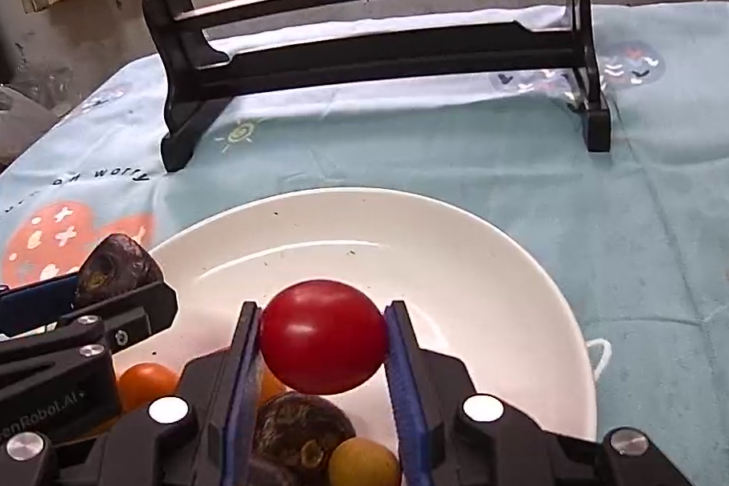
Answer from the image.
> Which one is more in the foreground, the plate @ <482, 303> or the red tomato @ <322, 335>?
In the depth comparison of the plate @ <482, 303> and the red tomato @ <322, 335>, the closer one is the red tomato.
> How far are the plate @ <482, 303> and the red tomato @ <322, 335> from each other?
The plate @ <482, 303> and the red tomato @ <322, 335> are 13.6 centimeters apart.
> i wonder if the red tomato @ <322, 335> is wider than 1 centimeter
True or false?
true
